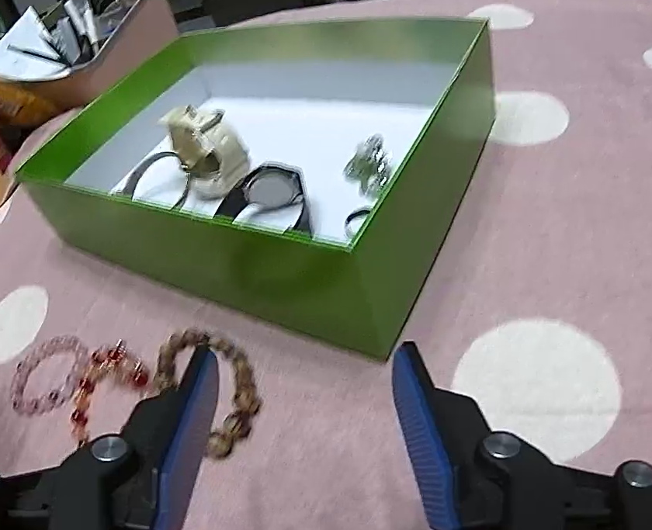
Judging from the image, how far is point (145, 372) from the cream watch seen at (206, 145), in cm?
~15 centimetres
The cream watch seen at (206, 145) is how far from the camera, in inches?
~12 inches
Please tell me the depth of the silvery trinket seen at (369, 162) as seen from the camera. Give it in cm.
~29 centimetres
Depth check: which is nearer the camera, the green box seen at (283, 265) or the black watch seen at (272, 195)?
The green box
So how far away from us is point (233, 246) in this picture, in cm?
~19 centimetres
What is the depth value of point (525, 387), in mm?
~183 millimetres
